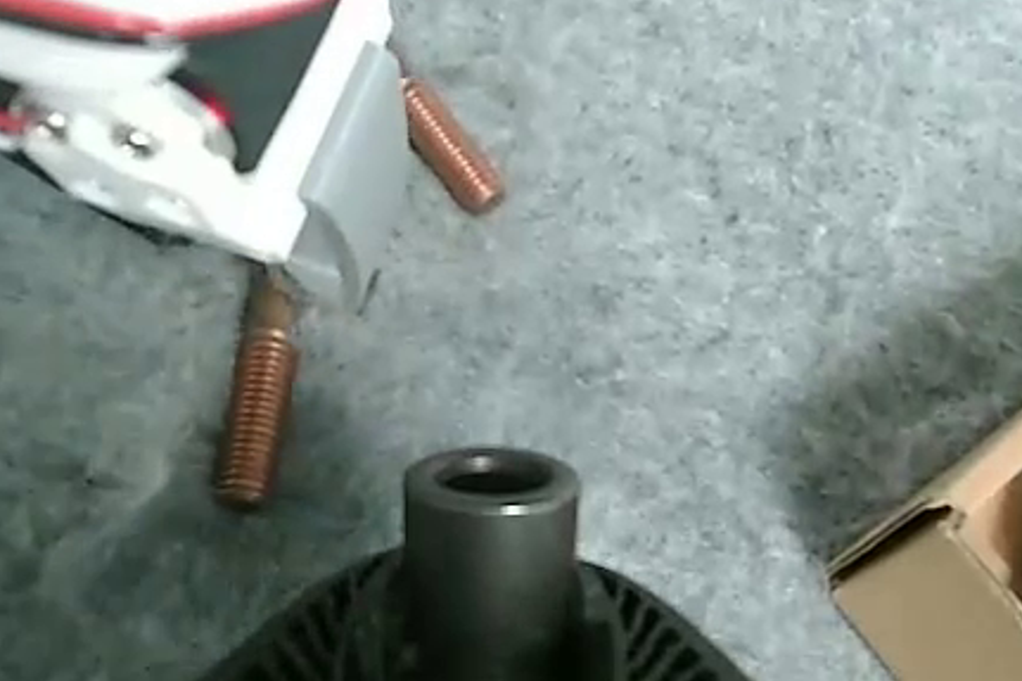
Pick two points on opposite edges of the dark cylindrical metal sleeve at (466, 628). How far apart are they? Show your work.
Physical size ≈ 1.8 cm
Edge pixels: (406, 628), (572, 628)
Size in the image = 572 - 406 = 166 px
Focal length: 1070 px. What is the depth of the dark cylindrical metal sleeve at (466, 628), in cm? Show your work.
Distance from the camera = focal length · physical size / size in the image = 1070 · 1.8 / 166 = 11.6 cm
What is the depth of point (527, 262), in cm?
20.9
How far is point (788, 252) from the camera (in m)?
0.230
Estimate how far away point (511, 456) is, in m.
0.124
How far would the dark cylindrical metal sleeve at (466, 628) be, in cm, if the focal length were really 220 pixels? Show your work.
Distance from the camera = focal length · physical size / size in the image = 220 · 1.8 / 166 = 2.4 cm
